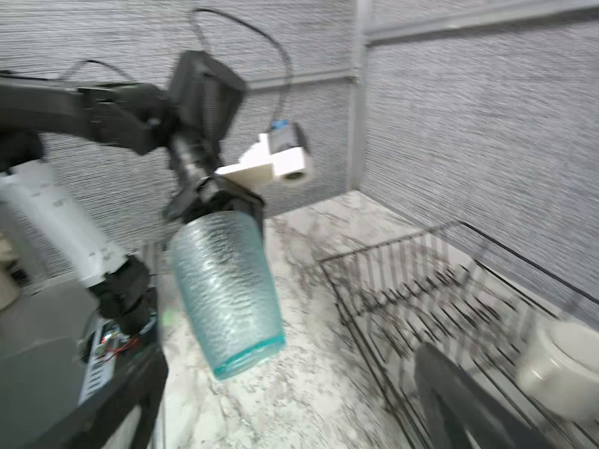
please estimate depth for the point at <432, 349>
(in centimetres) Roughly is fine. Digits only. 9
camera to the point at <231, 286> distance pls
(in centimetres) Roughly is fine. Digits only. 17
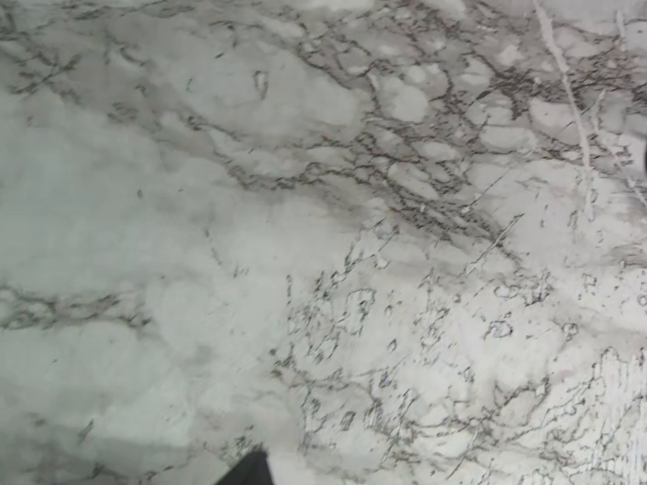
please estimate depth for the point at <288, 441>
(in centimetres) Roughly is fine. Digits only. 26
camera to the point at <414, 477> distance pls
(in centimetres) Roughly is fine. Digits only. 24
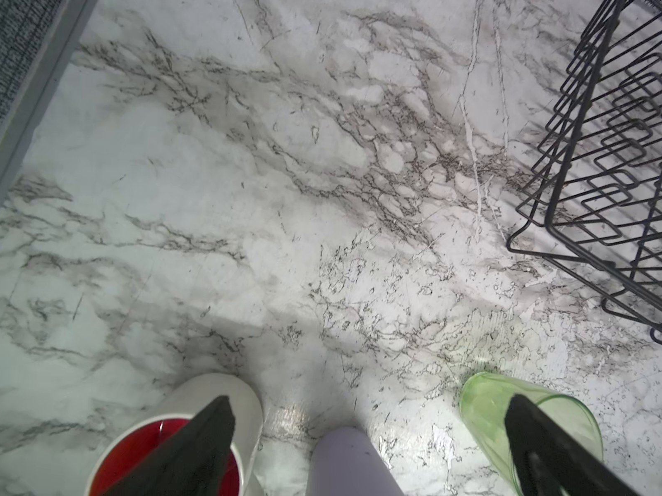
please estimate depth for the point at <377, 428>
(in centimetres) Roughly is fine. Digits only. 26
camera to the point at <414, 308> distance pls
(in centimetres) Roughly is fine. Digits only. 28
